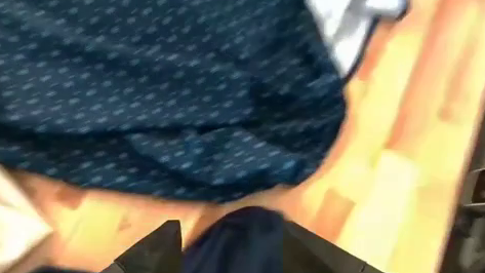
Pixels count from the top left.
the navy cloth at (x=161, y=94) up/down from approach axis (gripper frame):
up: 2.8 cm
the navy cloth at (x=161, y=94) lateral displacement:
left: 4.6 cm
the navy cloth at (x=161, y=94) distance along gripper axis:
18.8 cm
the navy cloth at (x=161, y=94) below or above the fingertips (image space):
above
